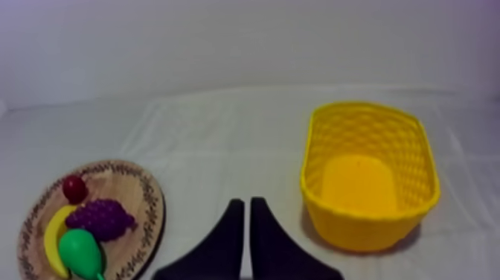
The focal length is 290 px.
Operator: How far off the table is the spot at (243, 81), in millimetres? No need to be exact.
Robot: ~18 millimeters
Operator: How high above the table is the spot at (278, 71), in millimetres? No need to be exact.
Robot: ~39 millimeters
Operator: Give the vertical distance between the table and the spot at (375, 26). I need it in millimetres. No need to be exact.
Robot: ~153 millimeters
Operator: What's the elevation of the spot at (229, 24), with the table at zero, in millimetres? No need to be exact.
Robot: ~158 millimeters
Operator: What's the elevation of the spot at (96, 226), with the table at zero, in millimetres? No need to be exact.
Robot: ~37 millimeters
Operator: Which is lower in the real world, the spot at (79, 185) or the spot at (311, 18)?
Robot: The spot at (79, 185)
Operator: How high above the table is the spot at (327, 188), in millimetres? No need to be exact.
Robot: ~0 millimeters
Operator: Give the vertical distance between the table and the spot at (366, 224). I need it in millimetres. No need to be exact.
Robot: ~91 millimeters
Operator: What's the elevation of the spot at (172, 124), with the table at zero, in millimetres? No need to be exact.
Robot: ~0 millimeters
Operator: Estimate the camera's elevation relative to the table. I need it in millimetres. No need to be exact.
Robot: ~357 millimeters
